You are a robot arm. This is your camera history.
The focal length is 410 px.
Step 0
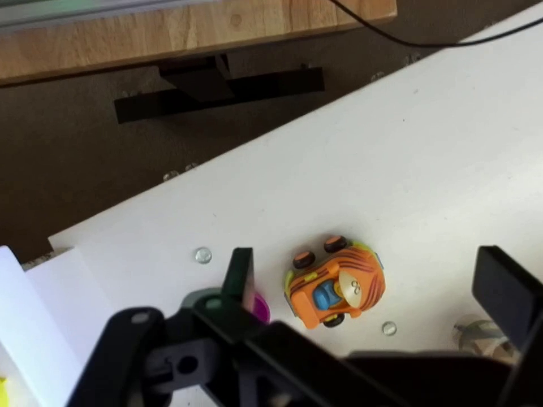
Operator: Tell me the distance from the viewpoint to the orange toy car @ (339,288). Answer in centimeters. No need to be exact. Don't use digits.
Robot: Forty-five centimetres.
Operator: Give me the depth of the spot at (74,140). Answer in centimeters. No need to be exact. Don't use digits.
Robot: One hundred thirty-one centimetres.
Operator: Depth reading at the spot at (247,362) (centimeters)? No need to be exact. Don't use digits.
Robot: Nine centimetres.
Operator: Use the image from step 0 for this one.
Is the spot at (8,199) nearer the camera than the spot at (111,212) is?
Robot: No.
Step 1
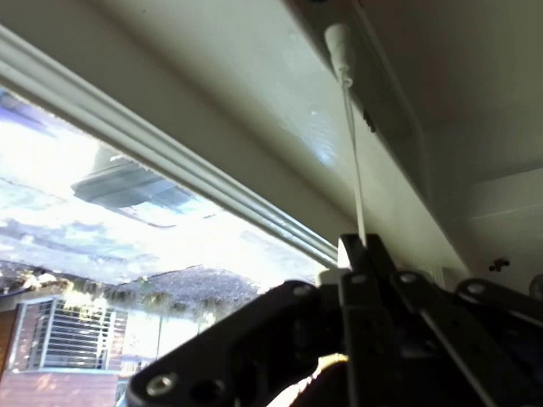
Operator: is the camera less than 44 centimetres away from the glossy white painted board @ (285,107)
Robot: Yes.
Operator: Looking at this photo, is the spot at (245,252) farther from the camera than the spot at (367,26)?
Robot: Yes.
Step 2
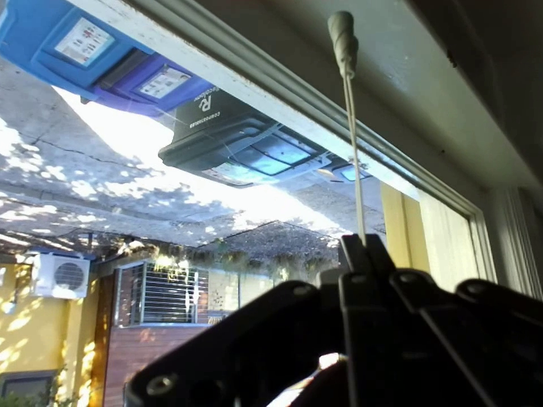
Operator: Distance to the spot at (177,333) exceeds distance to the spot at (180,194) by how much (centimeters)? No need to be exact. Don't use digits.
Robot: Two hundred sixty-one centimetres.
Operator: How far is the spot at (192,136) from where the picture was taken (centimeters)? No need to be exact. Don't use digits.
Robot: Two hundred eleven centimetres.
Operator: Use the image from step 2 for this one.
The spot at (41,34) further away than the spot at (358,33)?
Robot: Yes.
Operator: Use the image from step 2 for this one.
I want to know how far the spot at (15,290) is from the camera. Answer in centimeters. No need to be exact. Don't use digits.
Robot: Six hundred forty-two centimetres.
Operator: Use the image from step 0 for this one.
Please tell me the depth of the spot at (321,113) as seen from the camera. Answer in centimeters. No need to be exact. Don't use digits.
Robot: Forty-nine centimetres.
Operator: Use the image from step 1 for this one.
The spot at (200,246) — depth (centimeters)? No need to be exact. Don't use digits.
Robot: Four hundred seventy-eight centimetres.
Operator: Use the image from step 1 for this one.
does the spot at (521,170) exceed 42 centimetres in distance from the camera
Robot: Yes.
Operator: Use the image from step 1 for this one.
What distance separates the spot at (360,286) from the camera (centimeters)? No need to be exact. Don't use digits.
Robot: Twelve centimetres.
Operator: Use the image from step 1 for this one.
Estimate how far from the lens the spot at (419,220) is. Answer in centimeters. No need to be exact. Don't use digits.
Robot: Forty-eight centimetres.
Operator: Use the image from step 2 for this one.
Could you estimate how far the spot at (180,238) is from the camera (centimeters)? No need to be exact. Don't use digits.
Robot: Six hundred forty-six centimetres.
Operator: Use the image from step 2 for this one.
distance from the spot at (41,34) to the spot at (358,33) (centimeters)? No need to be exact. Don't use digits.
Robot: One hundred thirty-seven centimetres.
